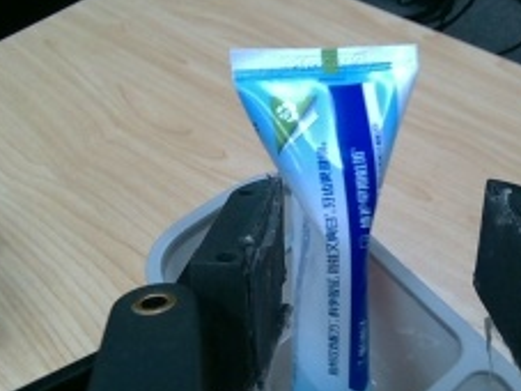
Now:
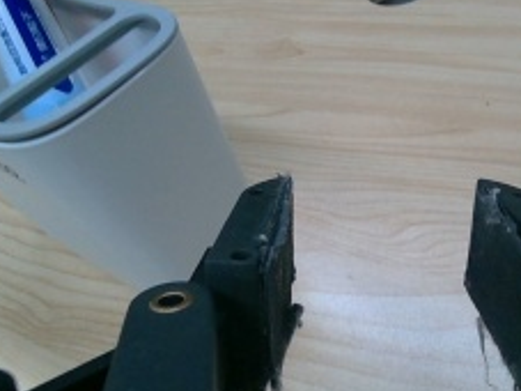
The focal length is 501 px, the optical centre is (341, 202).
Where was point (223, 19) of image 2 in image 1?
[431, 147]
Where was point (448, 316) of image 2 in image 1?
out of view
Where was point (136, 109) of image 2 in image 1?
out of view
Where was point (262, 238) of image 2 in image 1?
on the gripper
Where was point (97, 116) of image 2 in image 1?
out of view
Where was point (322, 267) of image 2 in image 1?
out of view
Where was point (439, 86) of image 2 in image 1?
out of view
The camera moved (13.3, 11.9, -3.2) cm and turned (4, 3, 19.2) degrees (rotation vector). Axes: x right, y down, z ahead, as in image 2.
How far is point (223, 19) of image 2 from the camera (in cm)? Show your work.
Match in image 1: (431, 147)
Lens distortion: small
With the camera's turn undone = (431, 147) rotated by (-4, -3, -19.2) degrees = (387, 160)
Parallax in x = 387 - 223 = 164 px
Pixels from centre = 387 - 341 = 46 px
Depth = (focal length × move right - pixels from centre × move ahead) / parallax = (501 × 13.3 - 46 × (-3.2)) / 164 = (6663.3 - (-147.2)) / 164 = 6810.5 / 164 = 41.5 cm
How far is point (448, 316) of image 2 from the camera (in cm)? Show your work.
Match in image 1: out of view, so can't triangulate
Depth by eye ≈ 20.7 cm
